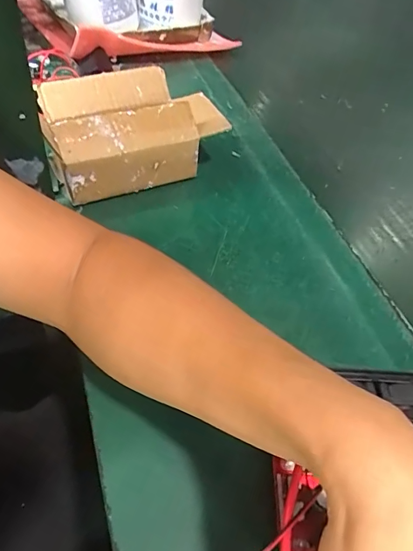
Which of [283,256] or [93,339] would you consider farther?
[283,256]

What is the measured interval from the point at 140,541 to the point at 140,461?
0.047 m

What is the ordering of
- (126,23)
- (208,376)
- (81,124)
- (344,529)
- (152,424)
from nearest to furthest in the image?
(344,529)
(208,376)
(152,424)
(81,124)
(126,23)

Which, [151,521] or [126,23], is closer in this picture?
[151,521]

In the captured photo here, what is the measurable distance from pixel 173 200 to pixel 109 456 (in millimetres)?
282

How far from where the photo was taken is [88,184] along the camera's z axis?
16.84 inches

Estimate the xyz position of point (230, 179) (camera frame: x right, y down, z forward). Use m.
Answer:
(0.029, -0.115, 0.508)

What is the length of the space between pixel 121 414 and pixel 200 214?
0.232m

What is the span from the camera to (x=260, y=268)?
0.415 metres

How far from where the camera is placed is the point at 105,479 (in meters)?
0.284

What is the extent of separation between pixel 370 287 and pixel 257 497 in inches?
8.50

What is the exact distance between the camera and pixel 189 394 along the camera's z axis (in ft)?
0.750

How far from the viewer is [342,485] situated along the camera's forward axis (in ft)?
0.492

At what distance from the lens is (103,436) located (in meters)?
0.299

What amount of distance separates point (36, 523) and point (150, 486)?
0.201m

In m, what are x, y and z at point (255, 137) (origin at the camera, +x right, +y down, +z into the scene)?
(0.066, -0.184, 0.564)

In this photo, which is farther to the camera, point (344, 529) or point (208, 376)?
point (208, 376)

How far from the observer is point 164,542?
0.269 metres

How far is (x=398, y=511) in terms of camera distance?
139 millimetres

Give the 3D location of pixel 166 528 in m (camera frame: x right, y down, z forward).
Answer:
(-0.026, 0.164, 0.275)

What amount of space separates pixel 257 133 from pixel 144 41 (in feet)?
0.753

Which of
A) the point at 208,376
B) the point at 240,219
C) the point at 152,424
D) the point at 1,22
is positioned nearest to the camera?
the point at 208,376

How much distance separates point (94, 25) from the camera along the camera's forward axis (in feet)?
1.997
